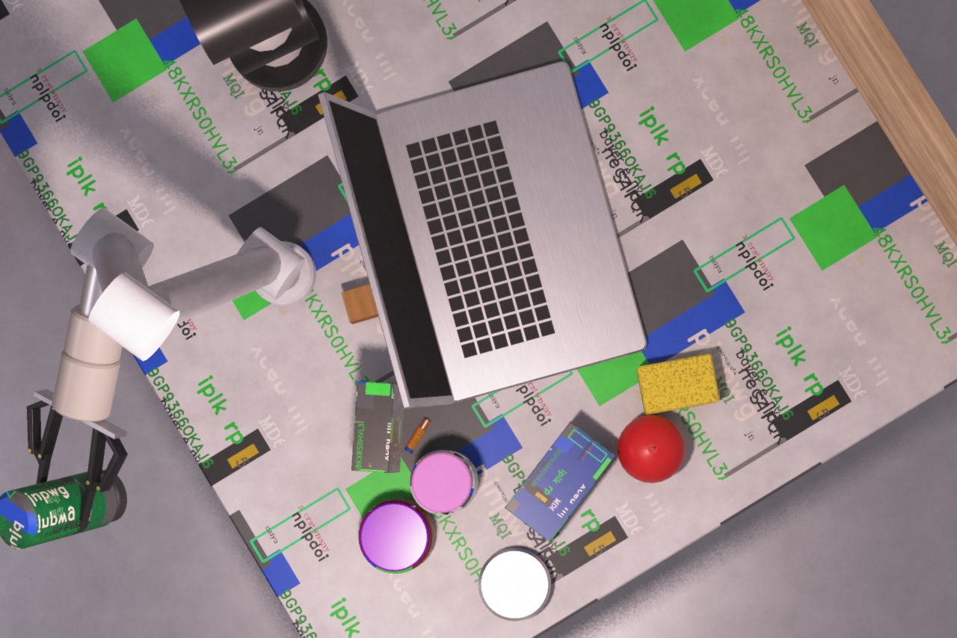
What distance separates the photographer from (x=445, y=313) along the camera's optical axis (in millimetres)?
2658

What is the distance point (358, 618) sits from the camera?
2651 mm

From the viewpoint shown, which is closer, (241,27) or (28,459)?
(241,27)

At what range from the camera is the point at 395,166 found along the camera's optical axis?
2.67m

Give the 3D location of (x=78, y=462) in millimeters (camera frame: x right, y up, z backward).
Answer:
(-625, -225, -3517)

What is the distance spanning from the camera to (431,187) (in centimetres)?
266.9

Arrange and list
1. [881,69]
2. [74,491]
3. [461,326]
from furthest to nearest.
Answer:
[461,326] > [881,69] > [74,491]

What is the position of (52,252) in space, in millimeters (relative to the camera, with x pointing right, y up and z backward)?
(-671, 105, -3541)

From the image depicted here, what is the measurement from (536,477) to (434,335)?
211 mm

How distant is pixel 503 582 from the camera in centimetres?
261.2

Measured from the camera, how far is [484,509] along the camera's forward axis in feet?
8.71

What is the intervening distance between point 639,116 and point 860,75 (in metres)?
0.26

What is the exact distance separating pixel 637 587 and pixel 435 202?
1.02 metres

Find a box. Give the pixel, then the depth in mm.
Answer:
(559, 482), 2577 mm

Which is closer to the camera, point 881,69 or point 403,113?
point 881,69

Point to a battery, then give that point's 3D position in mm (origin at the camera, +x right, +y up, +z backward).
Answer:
(417, 435), at (-72, -138, -2652)

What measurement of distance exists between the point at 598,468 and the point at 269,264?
1.473 ft

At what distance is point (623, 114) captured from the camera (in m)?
2.68

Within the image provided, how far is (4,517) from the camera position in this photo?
2302 millimetres
